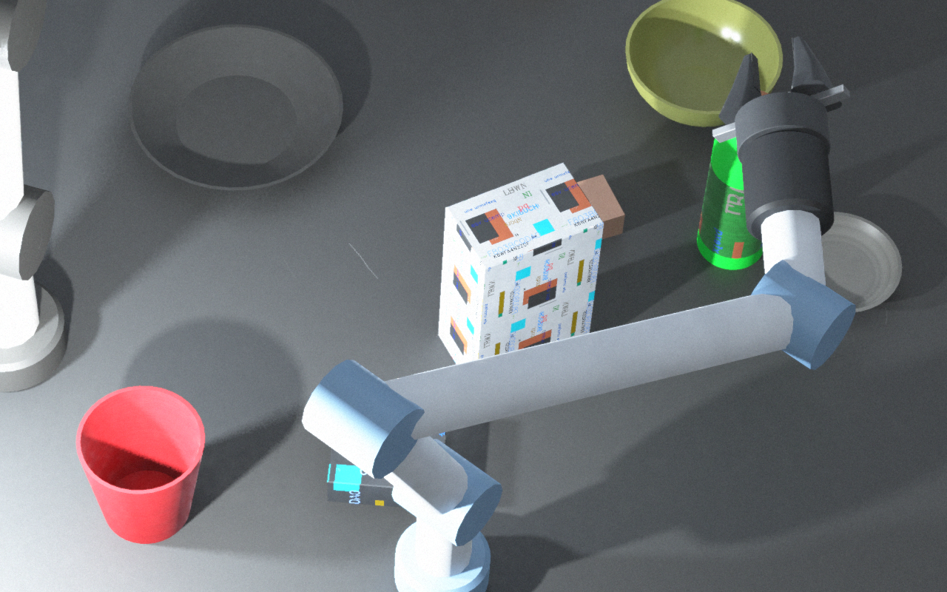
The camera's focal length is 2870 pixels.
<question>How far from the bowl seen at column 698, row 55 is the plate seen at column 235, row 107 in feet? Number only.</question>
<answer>1.3</answer>
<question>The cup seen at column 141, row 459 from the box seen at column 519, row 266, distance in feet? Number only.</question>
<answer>1.0</answer>
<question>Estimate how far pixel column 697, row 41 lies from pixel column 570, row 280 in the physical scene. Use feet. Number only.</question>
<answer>1.1</answer>
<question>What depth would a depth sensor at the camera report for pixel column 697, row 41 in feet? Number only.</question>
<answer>7.8</answer>
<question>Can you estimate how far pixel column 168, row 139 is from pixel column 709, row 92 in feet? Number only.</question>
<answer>1.5</answer>
